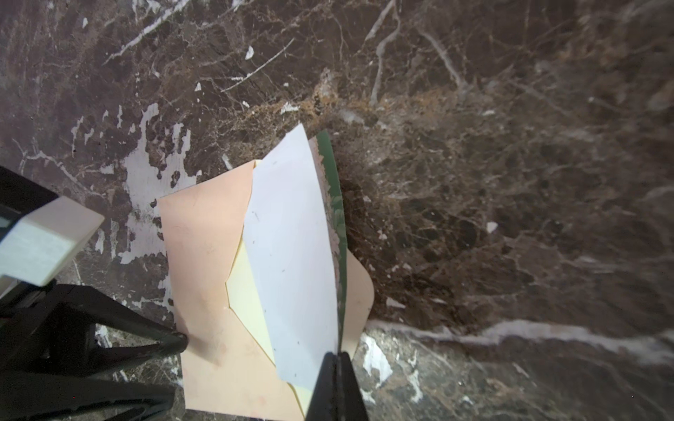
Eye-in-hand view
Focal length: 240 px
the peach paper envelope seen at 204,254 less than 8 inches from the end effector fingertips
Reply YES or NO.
YES.
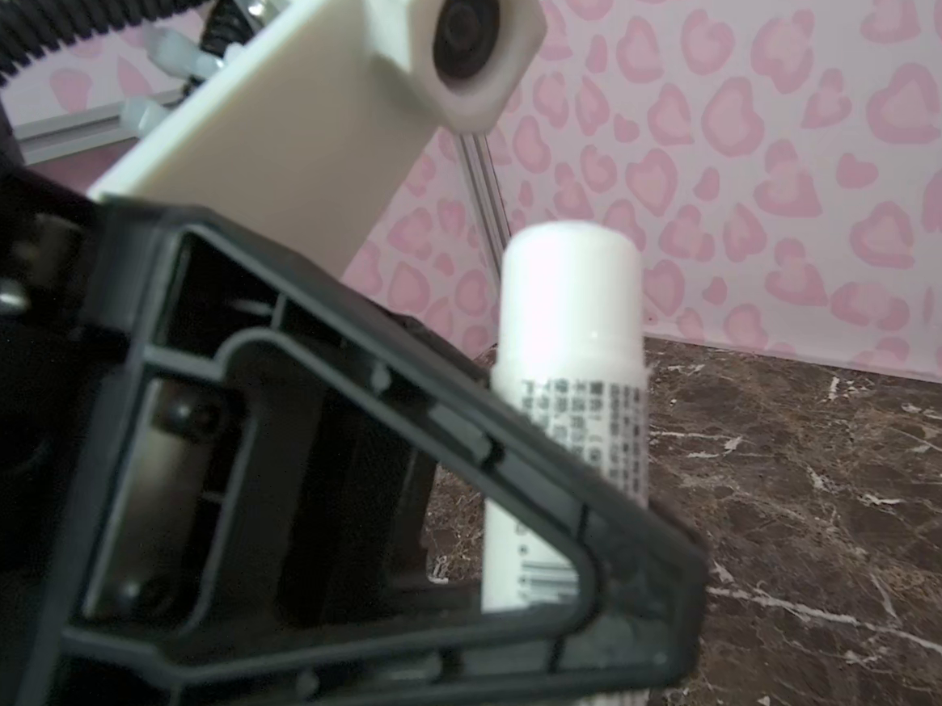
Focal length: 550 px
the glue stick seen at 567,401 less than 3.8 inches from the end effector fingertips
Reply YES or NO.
YES.
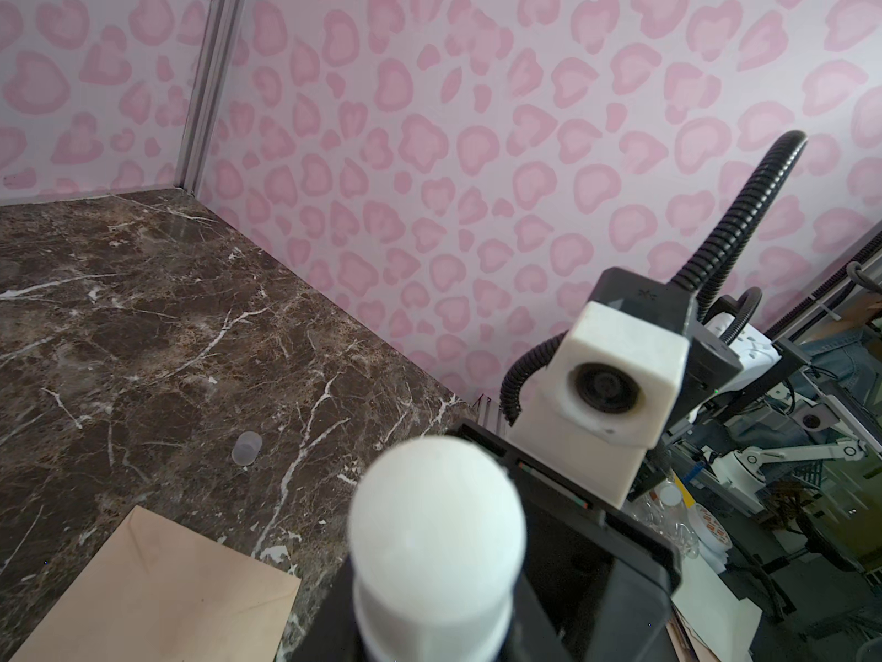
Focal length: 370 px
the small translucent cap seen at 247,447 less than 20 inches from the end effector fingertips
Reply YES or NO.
YES.
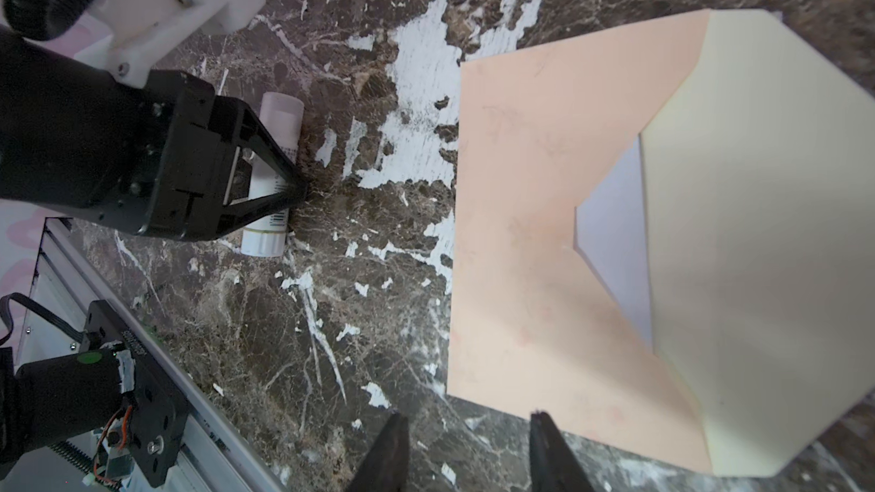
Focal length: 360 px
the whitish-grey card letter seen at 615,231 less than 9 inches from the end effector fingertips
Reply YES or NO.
YES.
